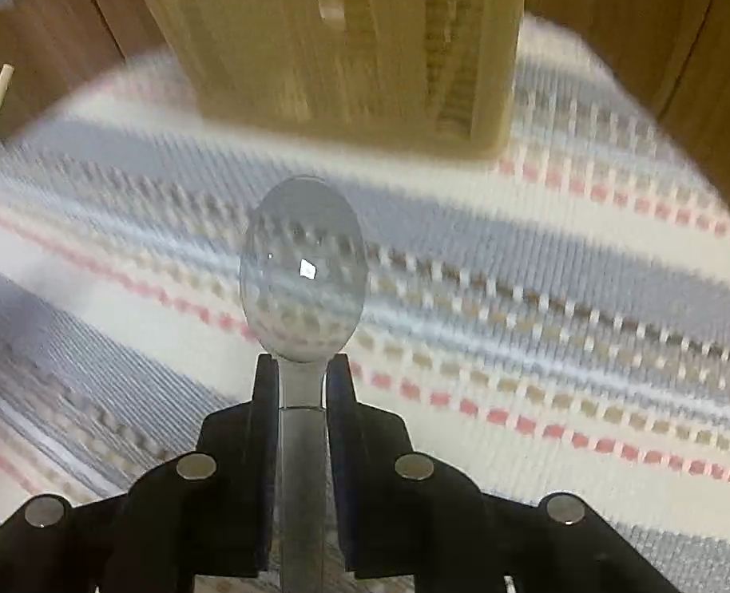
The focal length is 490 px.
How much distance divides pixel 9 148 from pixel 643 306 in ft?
1.40

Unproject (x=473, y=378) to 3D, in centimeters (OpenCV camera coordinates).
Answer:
(4.6, 3.5, 20.4)

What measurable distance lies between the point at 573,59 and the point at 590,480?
25.5cm

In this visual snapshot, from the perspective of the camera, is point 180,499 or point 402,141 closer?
point 180,499

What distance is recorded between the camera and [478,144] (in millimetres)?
236

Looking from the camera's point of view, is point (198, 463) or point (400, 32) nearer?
point (198, 463)

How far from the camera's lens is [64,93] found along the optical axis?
1.762 feet

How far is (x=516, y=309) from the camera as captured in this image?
8.44 inches

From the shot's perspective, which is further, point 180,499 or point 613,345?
point 613,345

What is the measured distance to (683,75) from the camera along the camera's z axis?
1.153ft

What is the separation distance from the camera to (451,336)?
212mm

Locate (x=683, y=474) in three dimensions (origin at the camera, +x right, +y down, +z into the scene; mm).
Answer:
(144, 81, 176)

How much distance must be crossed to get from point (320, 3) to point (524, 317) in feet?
0.52

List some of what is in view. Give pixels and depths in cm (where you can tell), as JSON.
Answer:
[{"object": "striped cloth", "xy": [586, 311], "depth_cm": 21.0}, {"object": "wooden slatted utensil holder", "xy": [339, 8], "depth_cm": 17.4}, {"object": "metal spoon", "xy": [304, 267]}]

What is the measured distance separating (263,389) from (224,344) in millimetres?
120

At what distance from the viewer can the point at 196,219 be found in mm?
247

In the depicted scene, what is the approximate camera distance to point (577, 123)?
0.25 meters

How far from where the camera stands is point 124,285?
9.25 inches
